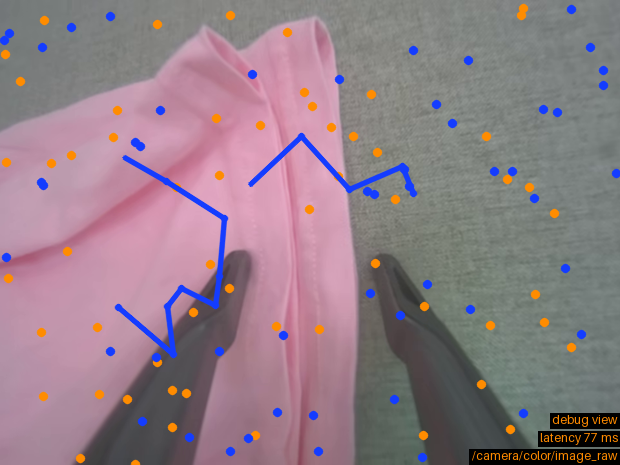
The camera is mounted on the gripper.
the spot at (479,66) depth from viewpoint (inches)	4.1
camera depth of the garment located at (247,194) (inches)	4.2
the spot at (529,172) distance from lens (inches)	3.7
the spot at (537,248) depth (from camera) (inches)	3.6
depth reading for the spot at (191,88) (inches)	4.1
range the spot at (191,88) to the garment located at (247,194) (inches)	1.6
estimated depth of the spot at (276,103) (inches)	4.2
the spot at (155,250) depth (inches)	4.4
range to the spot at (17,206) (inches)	4.6
